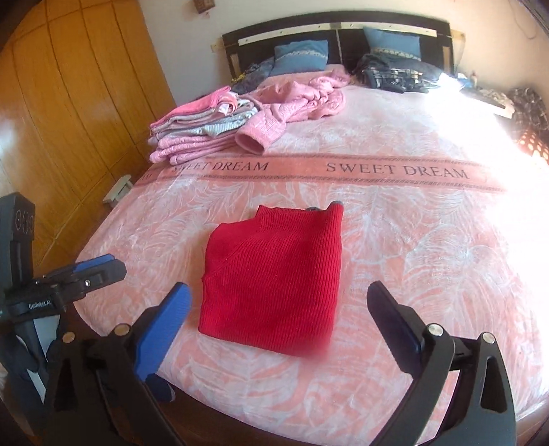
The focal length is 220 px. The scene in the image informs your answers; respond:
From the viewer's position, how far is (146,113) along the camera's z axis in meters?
1.77

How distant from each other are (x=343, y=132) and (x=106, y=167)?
1.84 metres

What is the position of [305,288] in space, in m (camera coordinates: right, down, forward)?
(0.048, 0.102, 0.332)

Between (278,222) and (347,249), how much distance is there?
15.0 cm

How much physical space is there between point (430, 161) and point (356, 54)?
1.38m

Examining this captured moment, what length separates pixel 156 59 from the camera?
1.69 m

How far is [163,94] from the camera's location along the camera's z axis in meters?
1.94

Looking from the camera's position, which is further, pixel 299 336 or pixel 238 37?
pixel 238 37

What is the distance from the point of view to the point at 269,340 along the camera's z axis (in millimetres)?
297

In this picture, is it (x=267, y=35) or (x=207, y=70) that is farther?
(x=207, y=70)

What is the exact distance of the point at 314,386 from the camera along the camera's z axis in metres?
0.25

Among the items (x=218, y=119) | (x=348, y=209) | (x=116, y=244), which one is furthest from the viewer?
(x=218, y=119)

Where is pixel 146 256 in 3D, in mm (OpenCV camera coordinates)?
(-347, 89, 517)

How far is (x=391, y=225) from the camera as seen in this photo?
0.41 m

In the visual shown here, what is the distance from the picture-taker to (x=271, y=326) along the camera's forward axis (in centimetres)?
31.4

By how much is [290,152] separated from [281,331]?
54.6 centimetres

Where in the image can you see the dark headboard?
[335, 28]

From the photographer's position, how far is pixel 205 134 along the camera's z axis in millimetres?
770
